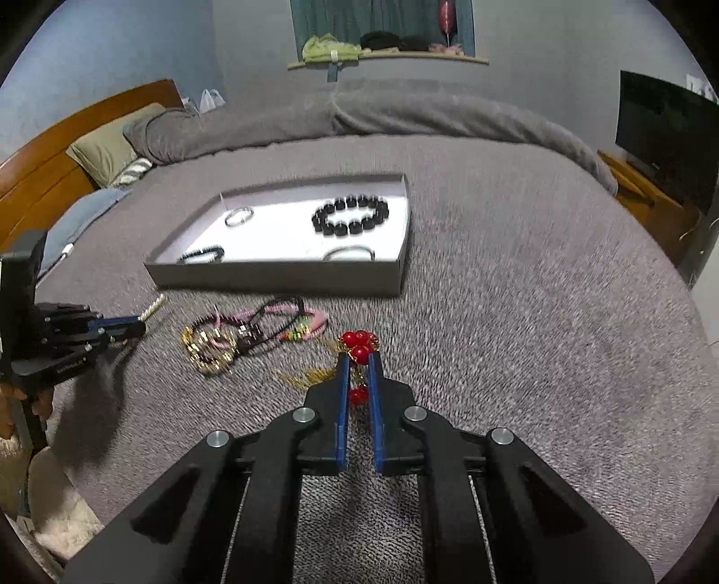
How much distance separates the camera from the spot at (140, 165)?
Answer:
~0.888 m
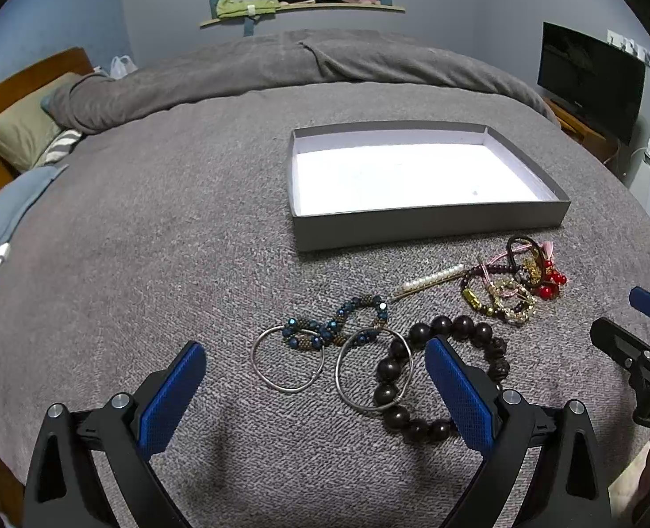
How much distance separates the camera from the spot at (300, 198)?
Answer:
~0.268 m
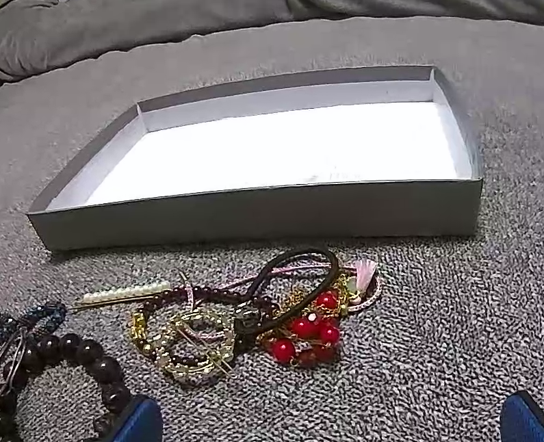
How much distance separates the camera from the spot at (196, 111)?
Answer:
~0.401 m
